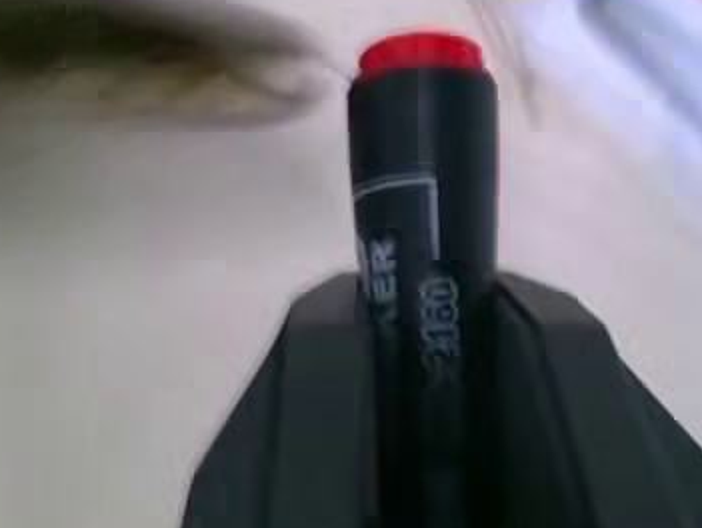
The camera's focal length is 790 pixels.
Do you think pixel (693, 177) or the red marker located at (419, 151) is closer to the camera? the red marker located at (419, 151)
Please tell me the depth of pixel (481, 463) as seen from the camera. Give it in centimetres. 8.2 centimetres
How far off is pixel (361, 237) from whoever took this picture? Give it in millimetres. 91 millimetres
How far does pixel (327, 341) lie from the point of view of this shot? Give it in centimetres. 7.6 centimetres
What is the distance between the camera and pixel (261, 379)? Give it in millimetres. 74 millimetres
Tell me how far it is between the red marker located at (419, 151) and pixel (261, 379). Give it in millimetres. 31 millimetres
